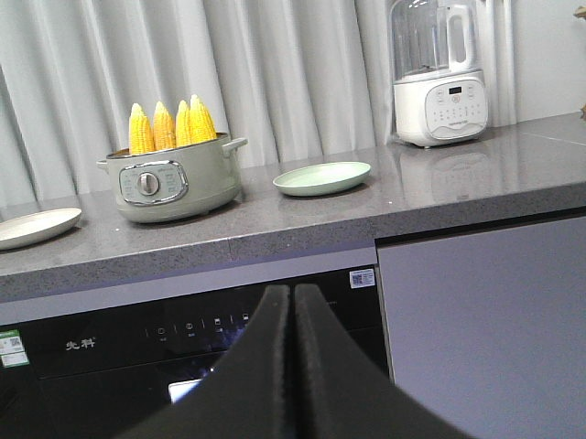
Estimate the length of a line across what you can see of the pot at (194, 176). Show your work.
True size ≈ 23.6 cm
Opposite edges: (113, 191), (238, 169)
Apparent size = sqrt((238 - 113)^2 + (191 - 169)^2) = 127 px
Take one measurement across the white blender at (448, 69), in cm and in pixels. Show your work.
True size ≈ 21.7 cm
Opposite edges: (393, 75), (480, 67)
Apparent size = sqrt((480 - 393)^2 + (75 - 67)^2) = 87 px
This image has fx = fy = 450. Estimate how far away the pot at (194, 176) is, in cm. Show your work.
Distance = focal length * true size / apparent size = 450 * 23.6 / 127 = 83.6 cm
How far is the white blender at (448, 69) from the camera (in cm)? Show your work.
Distance = focal length * true size / apparent size = 450 * 21.7 / 87 = 112.2 cm
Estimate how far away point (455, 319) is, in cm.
75.7
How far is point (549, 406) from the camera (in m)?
0.805
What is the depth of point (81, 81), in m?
1.269
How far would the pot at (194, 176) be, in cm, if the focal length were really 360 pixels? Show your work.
Distance = focal length * true size / apparent size = 360 * 23.6 / 127 = 66.9 cm
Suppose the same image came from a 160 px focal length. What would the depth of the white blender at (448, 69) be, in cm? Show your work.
Distance = focal length * true size / apparent size = 160 * 21.7 / 87 = 39.9 cm
